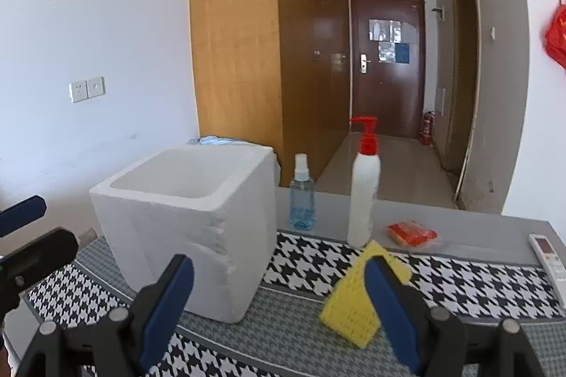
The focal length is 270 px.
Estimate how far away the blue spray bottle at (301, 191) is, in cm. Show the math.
Real size ≈ 13.6 cm
Edge pixels: (301, 153), (301, 231)
Size in the image = 231 − 153 = 78 px
Distance = focal length × real size ÷ size in the image = 270 × 13.6 ÷ 78 = 47.1 cm
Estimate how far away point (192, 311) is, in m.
0.30
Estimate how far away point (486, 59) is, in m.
1.27
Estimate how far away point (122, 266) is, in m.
0.31
